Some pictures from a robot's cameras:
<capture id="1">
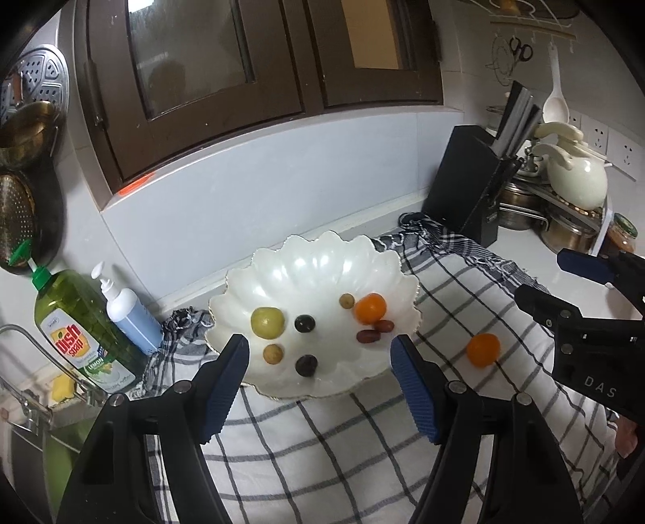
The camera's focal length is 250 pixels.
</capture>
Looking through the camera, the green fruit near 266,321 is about 317 millimetres away.
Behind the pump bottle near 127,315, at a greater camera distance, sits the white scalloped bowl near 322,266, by 134 millimetres.
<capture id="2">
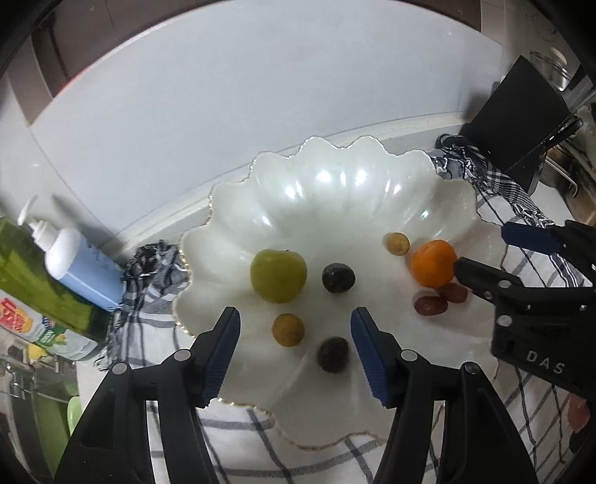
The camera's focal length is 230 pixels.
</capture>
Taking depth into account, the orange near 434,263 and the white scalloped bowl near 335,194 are 132 millimetres apart.
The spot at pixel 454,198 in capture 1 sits 409 millimetres from the camera.
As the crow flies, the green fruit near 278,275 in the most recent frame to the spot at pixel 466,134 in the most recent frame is 410 millimetres.
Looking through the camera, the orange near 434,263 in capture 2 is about 165 millimetres away.
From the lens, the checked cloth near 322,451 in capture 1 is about 221 millimetres away.
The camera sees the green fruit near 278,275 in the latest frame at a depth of 176 millimetres.
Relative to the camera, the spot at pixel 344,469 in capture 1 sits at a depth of 201 millimetres.
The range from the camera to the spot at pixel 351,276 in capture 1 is 394 millimetres.
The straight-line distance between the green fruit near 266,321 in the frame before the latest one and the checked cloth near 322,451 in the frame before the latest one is 179 millimetres.
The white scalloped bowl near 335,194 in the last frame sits 248 millimetres from the camera.
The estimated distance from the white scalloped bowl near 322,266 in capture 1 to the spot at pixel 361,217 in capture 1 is 142 millimetres.
